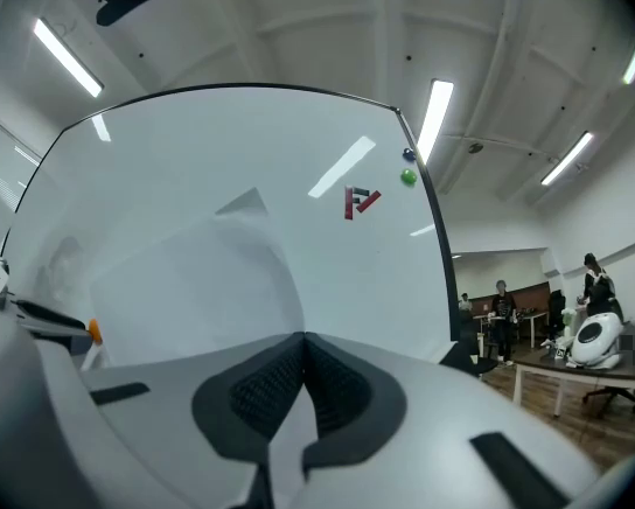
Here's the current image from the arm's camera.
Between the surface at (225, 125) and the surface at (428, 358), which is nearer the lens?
The surface at (428, 358).

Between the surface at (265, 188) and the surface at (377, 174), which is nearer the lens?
The surface at (265, 188).

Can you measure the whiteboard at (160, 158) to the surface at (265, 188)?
Approximately 0.205 meters.

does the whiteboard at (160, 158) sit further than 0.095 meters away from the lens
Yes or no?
Yes.

